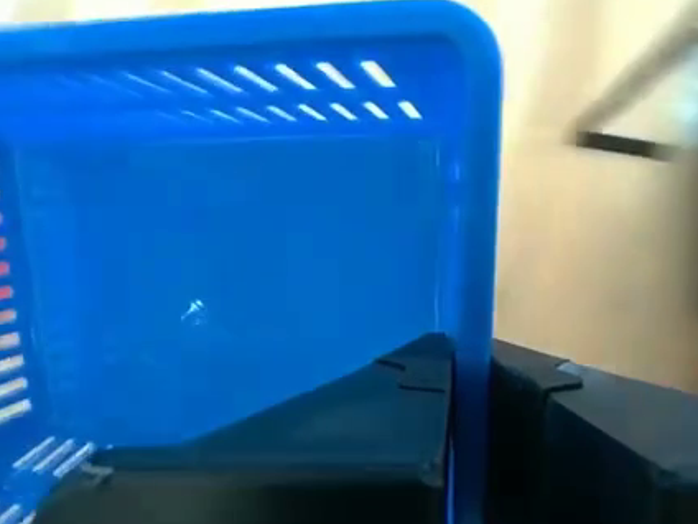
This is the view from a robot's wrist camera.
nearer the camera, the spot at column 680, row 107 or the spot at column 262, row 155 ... spot at column 262, row 155
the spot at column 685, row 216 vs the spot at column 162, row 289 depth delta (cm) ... 18
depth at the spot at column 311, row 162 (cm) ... 15
